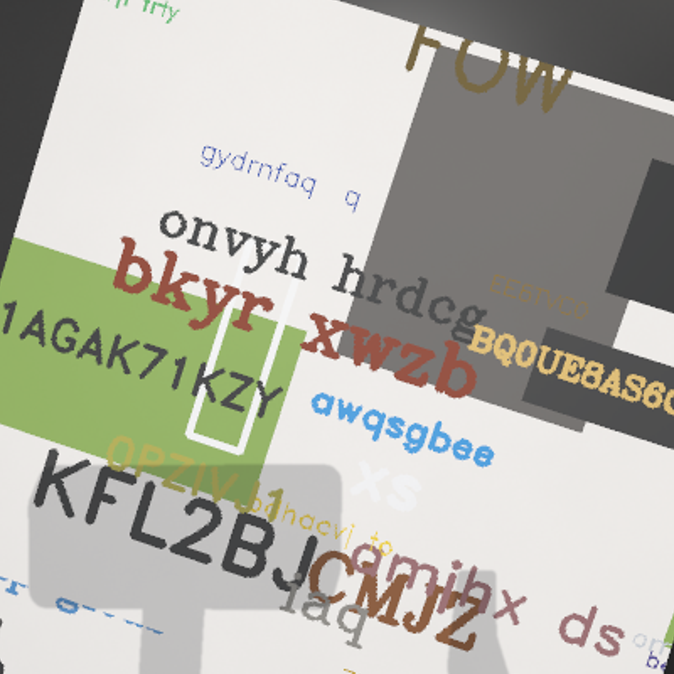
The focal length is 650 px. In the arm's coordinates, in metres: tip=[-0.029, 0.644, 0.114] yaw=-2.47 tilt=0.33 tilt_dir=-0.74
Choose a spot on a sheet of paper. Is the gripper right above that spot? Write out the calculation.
Sheet of paper: at (351, 398)
Spot straight below the gripper: (266, 509)
Gap right in the picture ≈ 0.021 m
Gap up in the picture ≈ 0.028 m
Picture right, in the arm's axes = (cos(yaw), sin(yaw)) = (cos(-2.47), sin(-2.47)) = (-0.783, -0.622)
Picture up, in the arm's axes = (-sin(yaw), cos(yaw)) = (0.622, -0.783)
Move = gap right * picture right + gap up * picture up = 0.021 * (-0.783, -0.622) + 0.028 * (0.622, -0.783) = (0.001, -0.035) m
Target = tip + move = (-0.029, 0.644) + (0.001, -0.035) = (-0.028, 0.609) m
Length of the move = sqrt(0.001^2 + (-0.035)^2) = 0.035 m
Lined up (within 0.02 m)? 0.035 >= 0.02, so no
